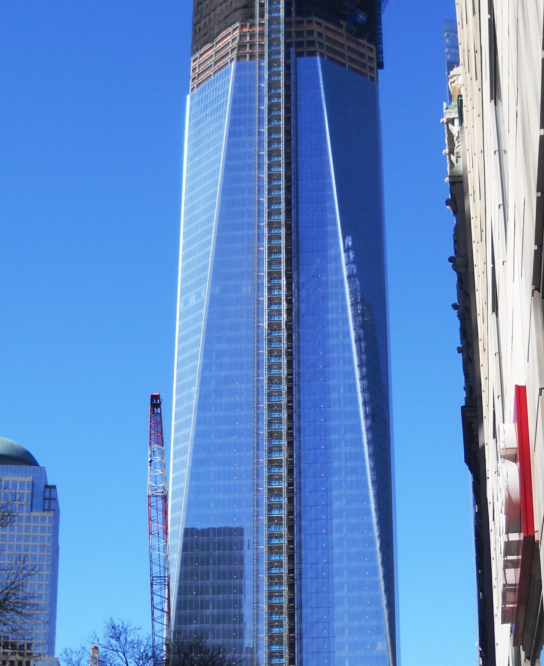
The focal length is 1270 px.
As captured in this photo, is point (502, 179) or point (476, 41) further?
point (476, 41)

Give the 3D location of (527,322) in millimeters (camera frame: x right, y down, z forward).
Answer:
(2160, -88, 10647)

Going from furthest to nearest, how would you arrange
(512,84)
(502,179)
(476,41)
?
(476,41), (502,179), (512,84)

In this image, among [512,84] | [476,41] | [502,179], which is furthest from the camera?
[476,41]

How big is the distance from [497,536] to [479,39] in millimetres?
7670

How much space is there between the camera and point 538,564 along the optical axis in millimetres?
11899

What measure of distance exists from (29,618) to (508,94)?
26157mm

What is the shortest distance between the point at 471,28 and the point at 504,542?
1327cm

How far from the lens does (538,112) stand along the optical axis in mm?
7552

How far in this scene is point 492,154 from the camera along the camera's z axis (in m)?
16.7

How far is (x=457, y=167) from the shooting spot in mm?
54735

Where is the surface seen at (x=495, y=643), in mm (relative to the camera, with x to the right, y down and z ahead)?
(8571, 11883, 48173)

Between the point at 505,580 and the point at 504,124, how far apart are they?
5.18 metres

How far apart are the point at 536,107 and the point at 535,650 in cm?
895

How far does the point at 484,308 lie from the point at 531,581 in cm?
1767

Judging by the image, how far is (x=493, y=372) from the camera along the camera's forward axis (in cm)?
2474

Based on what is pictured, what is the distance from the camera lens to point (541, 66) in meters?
7.14

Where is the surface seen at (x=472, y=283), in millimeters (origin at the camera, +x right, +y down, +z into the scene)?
(8640, -2154, 54485)

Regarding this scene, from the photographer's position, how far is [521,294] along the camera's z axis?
11304mm

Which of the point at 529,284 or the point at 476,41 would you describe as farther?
the point at 476,41

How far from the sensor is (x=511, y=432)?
1270 centimetres

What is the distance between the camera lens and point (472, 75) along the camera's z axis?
2446 centimetres

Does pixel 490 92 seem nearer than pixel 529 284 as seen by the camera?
No
